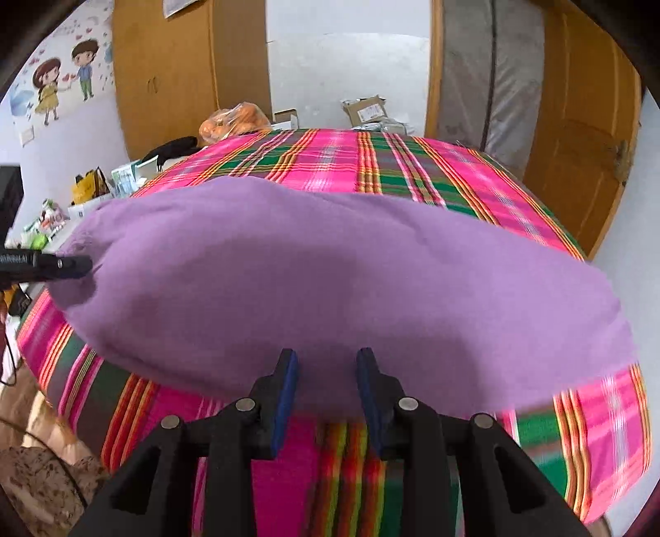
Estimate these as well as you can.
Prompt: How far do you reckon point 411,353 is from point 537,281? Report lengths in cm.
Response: 14.0 cm

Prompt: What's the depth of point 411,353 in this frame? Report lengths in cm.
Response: 12.8 cm

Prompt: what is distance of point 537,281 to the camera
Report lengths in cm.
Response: 15.8 cm

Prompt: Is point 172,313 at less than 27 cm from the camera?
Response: yes

